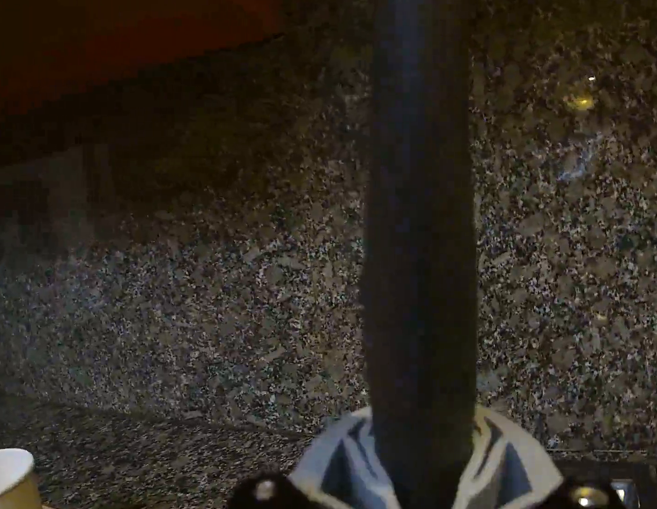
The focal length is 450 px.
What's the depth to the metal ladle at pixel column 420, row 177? 7.4 centimeters
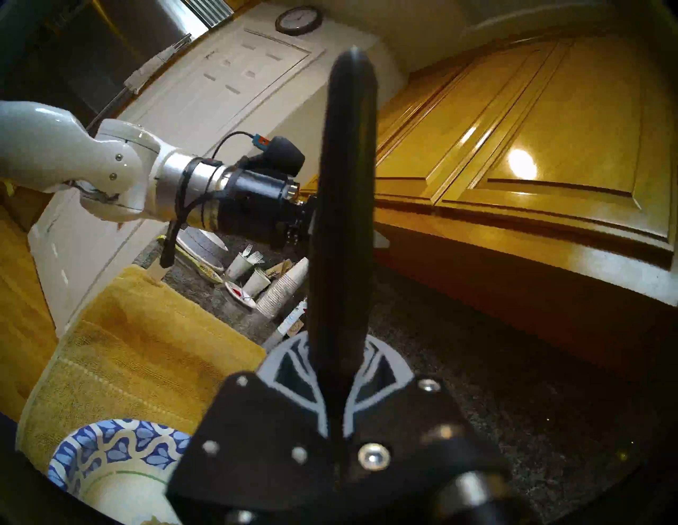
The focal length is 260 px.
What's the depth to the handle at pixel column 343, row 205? 7.4 centimeters
